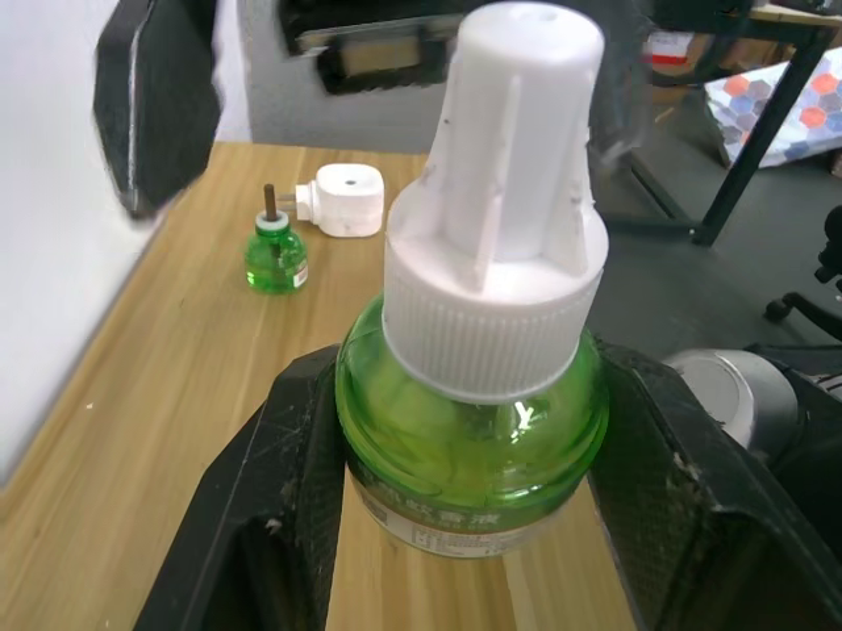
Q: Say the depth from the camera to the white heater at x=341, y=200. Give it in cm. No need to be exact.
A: Around 41 centimetres.
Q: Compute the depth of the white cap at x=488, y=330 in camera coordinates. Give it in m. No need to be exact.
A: It's roughly 0.06 metres from the lens.
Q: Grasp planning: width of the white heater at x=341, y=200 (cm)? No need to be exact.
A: The white heater at x=341, y=200: about 7 centimetres.
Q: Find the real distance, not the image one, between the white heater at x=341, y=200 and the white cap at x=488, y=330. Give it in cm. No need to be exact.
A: Looks like 37 centimetres.
